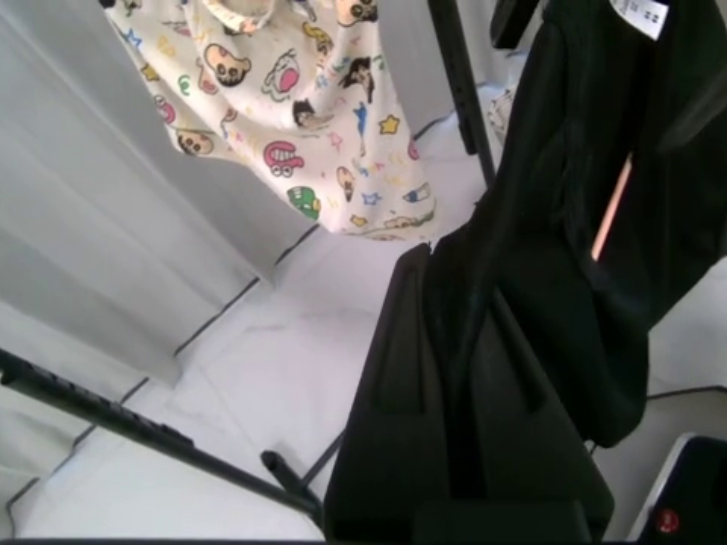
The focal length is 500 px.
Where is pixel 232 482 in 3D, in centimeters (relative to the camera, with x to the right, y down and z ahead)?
(-21.1, 34.2, 80.8)

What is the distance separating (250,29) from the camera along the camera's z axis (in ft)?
1.633

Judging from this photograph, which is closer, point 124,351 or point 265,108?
point 265,108

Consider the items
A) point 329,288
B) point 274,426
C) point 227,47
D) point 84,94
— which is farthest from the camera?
point 329,288

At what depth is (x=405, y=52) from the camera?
59.17 inches

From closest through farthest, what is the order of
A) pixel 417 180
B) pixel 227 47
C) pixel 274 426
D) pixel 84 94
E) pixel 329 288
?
1. pixel 227 47
2. pixel 417 180
3. pixel 84 94
4. pixel 274 426
5. pixel 329 288

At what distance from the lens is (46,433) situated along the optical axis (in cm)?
135.2

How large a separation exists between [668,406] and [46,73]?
50.29 inches

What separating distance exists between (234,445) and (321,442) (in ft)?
0.792

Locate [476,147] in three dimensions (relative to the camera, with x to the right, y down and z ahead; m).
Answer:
(0.207, -0.227, 0.884)

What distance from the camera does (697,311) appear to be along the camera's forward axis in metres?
1.030

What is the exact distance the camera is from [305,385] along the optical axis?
50.81 inches

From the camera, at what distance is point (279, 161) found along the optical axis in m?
0.657

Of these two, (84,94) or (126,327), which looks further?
(126,327)

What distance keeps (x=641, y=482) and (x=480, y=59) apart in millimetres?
1433

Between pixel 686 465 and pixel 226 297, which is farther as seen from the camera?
pixel 226 297

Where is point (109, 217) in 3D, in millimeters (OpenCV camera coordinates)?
(-606, -133, 1213)

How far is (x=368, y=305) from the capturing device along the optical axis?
4.477 feet

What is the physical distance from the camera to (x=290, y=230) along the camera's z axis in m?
1.562

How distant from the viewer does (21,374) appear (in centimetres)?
52.3

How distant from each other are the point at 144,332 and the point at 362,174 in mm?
1030

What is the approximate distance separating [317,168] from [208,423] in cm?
92.6

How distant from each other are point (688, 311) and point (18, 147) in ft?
4.773
